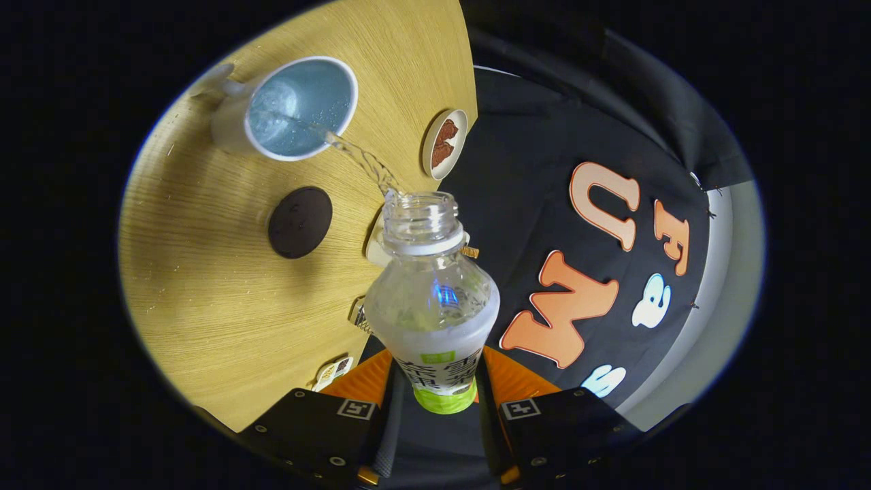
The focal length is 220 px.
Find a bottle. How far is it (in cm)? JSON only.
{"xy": [431, 305], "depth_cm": 8.1}
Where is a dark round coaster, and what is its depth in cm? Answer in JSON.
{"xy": [301, 218], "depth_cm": 23.8}
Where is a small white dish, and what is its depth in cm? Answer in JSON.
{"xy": [454, 114], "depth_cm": 41.7}
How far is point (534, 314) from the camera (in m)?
0.562
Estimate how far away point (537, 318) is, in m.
0.560
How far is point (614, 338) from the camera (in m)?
0.518
